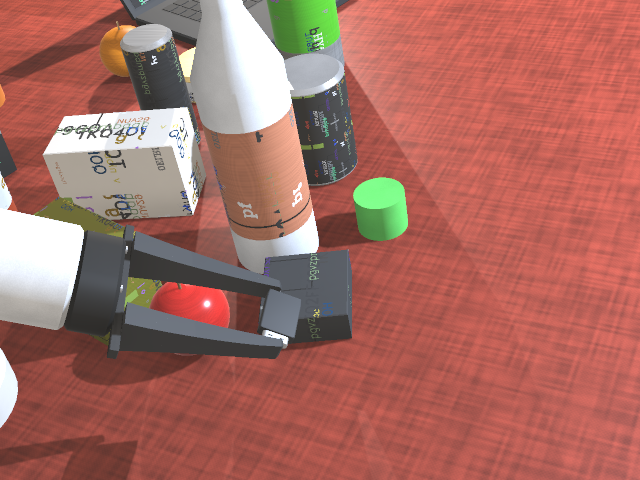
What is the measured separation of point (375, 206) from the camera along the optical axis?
2.704ft

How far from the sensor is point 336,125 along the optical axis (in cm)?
88.3

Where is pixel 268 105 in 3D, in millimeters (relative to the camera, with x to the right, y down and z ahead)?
(-40, -105, 729)

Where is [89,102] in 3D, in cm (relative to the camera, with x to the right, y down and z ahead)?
(-27.6, -16.5, 112.1)

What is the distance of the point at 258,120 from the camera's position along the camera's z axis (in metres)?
0.731

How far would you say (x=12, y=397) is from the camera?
0.748 meters

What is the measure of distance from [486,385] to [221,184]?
274mm

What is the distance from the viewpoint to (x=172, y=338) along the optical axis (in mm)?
587

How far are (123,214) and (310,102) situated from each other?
0.726 feet

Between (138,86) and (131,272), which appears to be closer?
(131,272)

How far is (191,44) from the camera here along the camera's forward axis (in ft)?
3.916

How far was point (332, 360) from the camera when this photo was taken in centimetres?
74.1

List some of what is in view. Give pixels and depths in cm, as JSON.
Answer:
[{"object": "cylinder", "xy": [381, 209], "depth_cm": 82.1}, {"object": "can", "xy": [322, 117], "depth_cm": 87.0}]

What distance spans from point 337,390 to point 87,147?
1.148ft

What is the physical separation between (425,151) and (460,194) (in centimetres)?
8.1

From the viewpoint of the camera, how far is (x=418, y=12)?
1172 mm

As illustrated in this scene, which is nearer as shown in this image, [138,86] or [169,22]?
[138,86]

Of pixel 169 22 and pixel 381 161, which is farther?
pixel 169 22
